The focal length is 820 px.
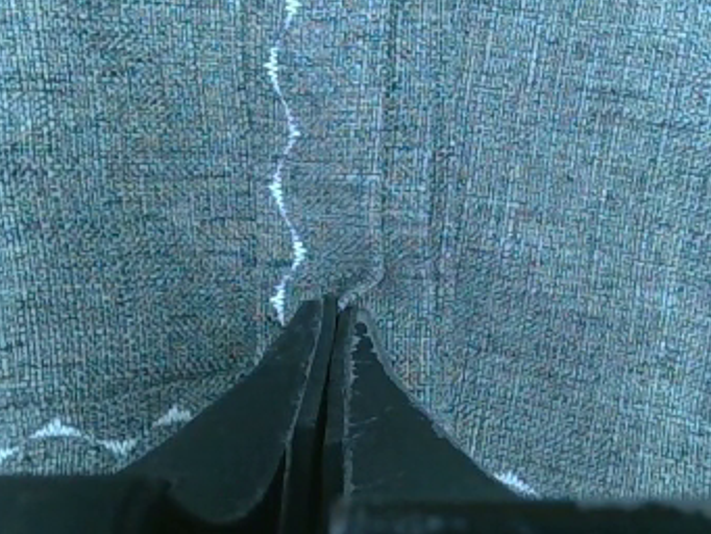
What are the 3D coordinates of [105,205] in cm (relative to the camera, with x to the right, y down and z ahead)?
(-4.4, -1.1, 14.4)

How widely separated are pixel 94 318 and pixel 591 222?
3.62 inches

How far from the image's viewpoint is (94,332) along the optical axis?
14.9cm

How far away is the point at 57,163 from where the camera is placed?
0.140 meters

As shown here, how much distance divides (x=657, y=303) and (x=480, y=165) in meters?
0.042

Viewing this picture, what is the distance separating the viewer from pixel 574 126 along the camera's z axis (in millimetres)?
147

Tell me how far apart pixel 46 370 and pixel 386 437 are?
0.276 ft

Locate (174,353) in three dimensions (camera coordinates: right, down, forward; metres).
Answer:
(-0.033, 0.016, 0.153)

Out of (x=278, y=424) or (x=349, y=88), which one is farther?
(x=349, y=88)

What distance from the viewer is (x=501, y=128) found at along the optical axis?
0.482 ft

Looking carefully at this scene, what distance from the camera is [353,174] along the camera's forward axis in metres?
0.144

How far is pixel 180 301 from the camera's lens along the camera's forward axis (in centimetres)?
15.0

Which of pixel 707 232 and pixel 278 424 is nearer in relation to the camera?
pixel 278 424

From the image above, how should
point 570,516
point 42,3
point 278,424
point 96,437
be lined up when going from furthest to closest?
point 96,437, point 42,3, point 278,424, point 570,516

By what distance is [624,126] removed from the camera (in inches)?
5.74

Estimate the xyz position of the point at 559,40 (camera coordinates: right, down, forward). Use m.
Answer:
(0.037, -0.041, 0.144)

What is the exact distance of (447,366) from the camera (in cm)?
15.5

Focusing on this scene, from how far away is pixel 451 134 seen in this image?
14.6cm

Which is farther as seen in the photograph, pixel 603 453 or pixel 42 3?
pixel 603 453

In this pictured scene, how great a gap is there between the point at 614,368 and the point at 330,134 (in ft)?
0.227

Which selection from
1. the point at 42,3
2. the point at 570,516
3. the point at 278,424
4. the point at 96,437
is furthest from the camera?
the point at 96,437

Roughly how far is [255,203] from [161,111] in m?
0.023
